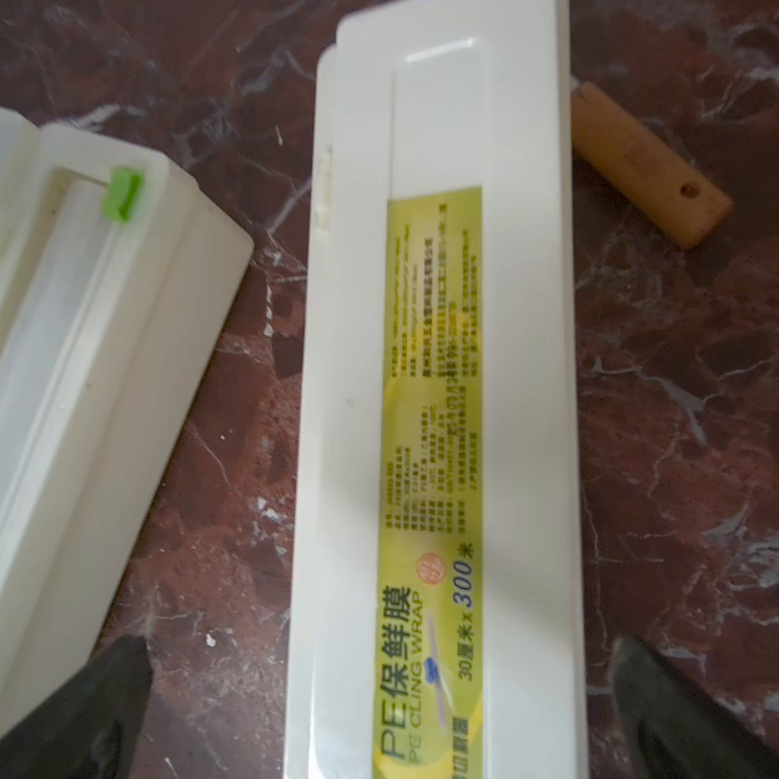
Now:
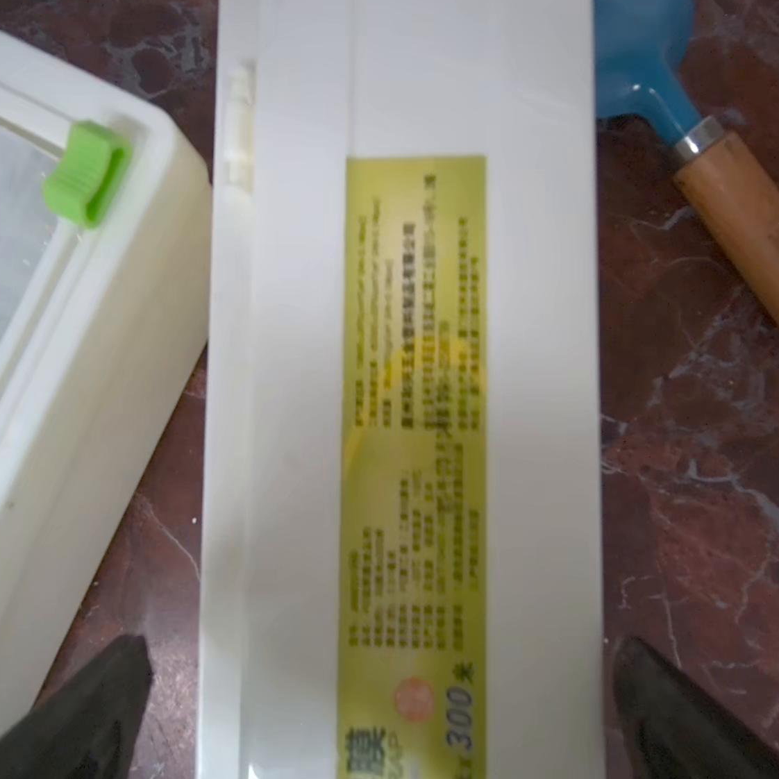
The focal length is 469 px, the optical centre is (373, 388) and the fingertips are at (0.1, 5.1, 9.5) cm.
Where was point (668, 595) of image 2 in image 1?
[585, 475]
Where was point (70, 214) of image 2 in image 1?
[114, 217]
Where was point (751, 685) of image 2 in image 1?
[668, 554]
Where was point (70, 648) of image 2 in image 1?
[147, 532]
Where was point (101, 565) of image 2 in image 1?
[165, 473]
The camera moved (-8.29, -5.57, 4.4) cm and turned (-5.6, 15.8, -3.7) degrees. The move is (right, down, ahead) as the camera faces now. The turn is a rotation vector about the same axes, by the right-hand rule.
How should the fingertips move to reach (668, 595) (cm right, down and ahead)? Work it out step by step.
In image 1: (585, 475)
Lens distortion: small
Corrected for the turn = (585, 475) rotated by (5.6, -15.8, 3.7) degrees = (438, 431)
Disparity in x = 438 - 668 = -230 px
Pixels from centre = 438 - 373 = 65 px
Depth = (focal length * move right - pixels from centre * move ahead) / disparity = (469 * (-8.29) - 65 * 4.4) / (-230) = (-3888.01 - 286) / (-230) = -4174.01 / (-230) = 18.1 cm
Right of the camera: about 11.4 cm
Down from the camera: about 7.5 cm
From the fingertips = (right, down, depth) - fingertips = (11.4, 7.5, 18.1) - (0.1, 5.1, 9.5) = (11.3, 2.4, 8.6) cm
If I closed now, would that point be between the fingertips? no
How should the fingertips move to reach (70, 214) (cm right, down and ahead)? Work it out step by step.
In image 1: (114, 217)
Lens distortion: small
Corrected for the turn = (114, 217) rotated by (5.6, -15.8, 3.7) degrees = (-94, 88)
Disparity in x = -94 - 70 = -164 px
Pixels from centre = -94 - 373 = -467 px
Depth = (focal length * move right - pixels from centre * move ahead) / disparity = (469 * (-8.29) - (-467) * 4.4) / (-164) = (-3888.01 - (-2054.8)) / (-164) = -1833.21 / (-164) = 11.2 cm
Right of the camera: about -7.3 cm
Down from the camera: about -3.9 cm
From the fingertips = (right, down, depth) - fingertips = (-7.3, -3.9, 11.2) - (0.1, 5.1, 9.5) = (-7.4, -9.0, 1.7) cm
If I closed now, would that point be between the fingertips? no
